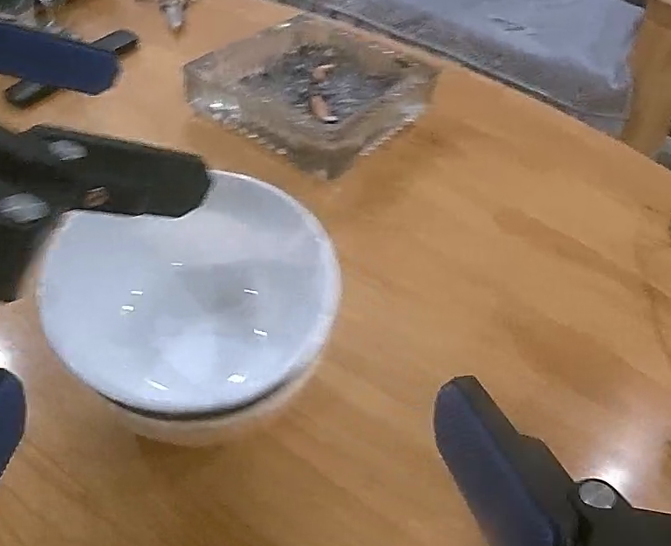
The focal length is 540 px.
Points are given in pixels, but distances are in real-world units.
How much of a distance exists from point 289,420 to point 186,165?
0.160m

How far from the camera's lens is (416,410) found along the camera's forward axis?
266mm

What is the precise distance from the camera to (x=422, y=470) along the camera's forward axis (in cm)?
24.5

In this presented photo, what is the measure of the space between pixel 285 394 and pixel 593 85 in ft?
2.750

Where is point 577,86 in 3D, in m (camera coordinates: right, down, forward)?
(0.427, -0.301, 0.814)

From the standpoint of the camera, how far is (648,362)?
30.0cm

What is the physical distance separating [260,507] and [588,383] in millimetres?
196

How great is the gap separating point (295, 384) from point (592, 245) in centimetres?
26.9

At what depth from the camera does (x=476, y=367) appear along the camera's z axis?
288mm

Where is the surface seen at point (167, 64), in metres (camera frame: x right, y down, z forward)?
(-0.155, -0.197, 0.462)

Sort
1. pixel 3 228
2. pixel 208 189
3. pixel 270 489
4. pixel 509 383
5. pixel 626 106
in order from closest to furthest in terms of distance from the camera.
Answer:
pixel 3 228
pixel 208 189
pixel 270 489
pixel 509 383
pixel 626 106

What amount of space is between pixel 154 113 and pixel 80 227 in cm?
21.9

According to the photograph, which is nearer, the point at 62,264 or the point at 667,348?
the point at 62,264

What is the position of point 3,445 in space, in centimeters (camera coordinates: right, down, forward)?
(-6.5, 3.7, 9.0)

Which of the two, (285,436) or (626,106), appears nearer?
(285,436)

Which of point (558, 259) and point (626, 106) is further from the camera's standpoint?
point (626, 106)

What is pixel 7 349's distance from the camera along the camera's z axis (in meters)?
0.252

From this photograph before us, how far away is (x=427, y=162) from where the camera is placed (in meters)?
0.400

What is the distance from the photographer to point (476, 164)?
406 millimetres

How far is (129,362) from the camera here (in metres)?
0.214

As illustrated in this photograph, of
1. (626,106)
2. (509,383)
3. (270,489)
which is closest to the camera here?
(270,489)

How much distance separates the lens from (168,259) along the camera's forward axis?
0.252 meters

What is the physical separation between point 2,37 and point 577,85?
0.889 metres
